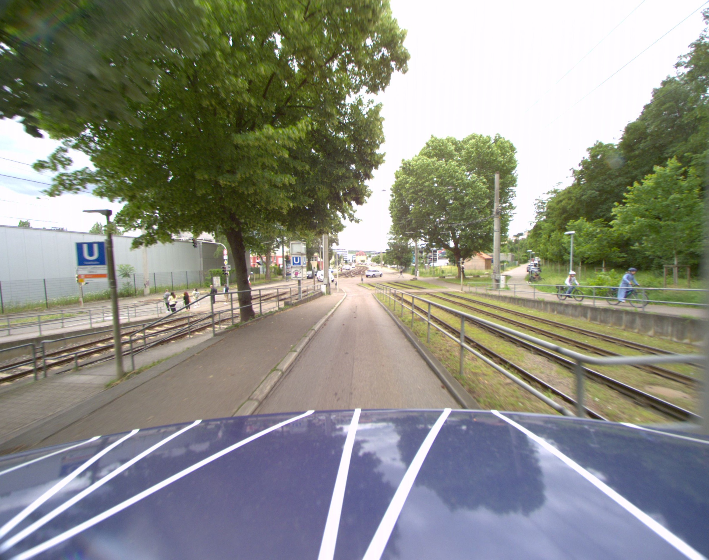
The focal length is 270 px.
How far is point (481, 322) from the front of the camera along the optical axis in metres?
12.7

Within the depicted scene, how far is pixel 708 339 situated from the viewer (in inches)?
297

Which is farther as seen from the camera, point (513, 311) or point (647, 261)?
point (647, 261)

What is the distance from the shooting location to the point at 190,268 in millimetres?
42082

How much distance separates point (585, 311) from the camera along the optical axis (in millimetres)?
11745

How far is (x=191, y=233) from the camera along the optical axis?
6.92 meters

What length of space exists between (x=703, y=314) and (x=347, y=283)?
3520cm

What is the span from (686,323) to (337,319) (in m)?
11.1

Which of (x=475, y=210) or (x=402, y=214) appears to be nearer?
(x=475, y=210)

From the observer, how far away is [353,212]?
31.6 feet

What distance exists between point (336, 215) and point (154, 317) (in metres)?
15.3

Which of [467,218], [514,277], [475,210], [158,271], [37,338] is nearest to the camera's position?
[37,338]

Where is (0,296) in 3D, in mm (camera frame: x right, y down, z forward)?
(-28811, 1353, 22170)

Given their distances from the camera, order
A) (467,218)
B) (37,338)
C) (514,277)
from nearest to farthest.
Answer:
(37,338) → (467,218) → (514,277)

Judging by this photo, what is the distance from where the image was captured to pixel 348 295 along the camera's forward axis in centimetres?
2494

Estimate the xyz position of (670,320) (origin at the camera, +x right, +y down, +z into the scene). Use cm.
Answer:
(1027, 132, 849)

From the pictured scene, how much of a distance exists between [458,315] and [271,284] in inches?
1352

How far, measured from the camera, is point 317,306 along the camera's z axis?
1457 centimetres

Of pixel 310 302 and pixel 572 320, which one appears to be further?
pixel 310 302

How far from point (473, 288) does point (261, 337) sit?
26526 mm

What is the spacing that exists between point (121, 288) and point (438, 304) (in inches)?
1260

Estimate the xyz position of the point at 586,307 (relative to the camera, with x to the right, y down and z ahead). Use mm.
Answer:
(10437, 1255, 11834)

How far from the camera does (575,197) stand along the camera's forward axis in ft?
129
